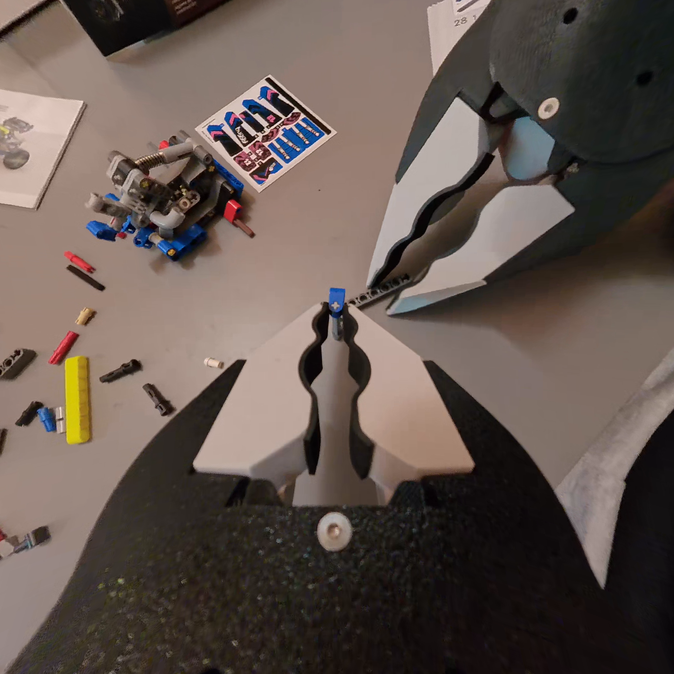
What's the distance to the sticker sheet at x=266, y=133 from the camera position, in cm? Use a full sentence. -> The sticker sheet at x=266, y=133 has a depth from the camera of 22.7 cm.
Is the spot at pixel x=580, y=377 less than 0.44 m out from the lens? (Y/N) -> Y
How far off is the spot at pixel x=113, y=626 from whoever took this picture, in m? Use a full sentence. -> The range from the camera to the spot at pixel x=113, y=626 is 0.040 m.
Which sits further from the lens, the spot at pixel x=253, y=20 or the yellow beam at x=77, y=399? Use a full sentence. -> Of the two, the yellow beam at x=77, y=399 and the spot at pixel x=253, y=20, the farther is the spot at pixel x=253, y=20.
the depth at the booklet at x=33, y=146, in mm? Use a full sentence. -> The distance from the camera to the booklet at x=33, y=146 is 230 mm.
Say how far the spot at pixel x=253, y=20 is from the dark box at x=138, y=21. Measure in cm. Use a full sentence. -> distance from the spot at pixel x=253, y=20 to the dark box at x=138, y=21 is roughly 9.6 cm
